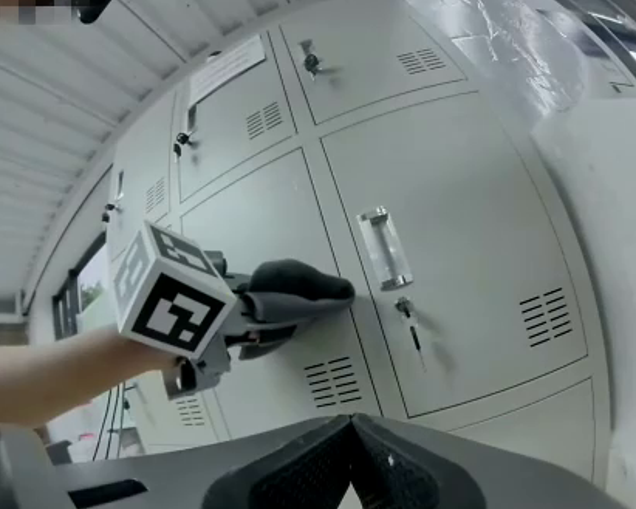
- Work out how far the point at (500, 218) is from the camera's viewpoint. Use millimetres. Answer in JSON.
- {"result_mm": 244}
- distance from camera to the point at (522, 215)? Use millimetres. Answer in JSON.
- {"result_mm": 235}
- does the point at (188, 280) sit further than 70 millimetres away from the lens
Answer in JSON.
- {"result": true}
- Tell me the distance from the camera to the point at (333, 88). Use millimetres. Answer in JSON.
- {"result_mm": 377}
